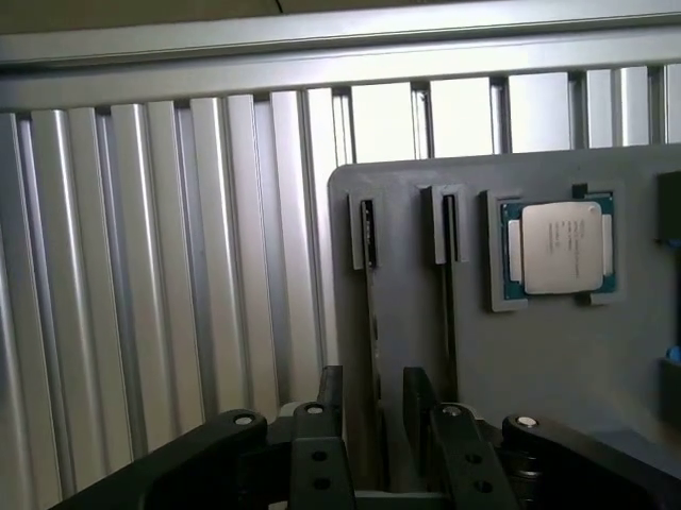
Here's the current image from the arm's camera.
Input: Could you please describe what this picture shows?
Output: A black two-fingered gripper is held over a grey holder with narrow slots and a square chip in it, resting on a ridged silver metal surface.
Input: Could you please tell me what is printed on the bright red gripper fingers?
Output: The gripper fingers are black, not red.
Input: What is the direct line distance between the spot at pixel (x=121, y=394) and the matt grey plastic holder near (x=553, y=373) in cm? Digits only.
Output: 22.3
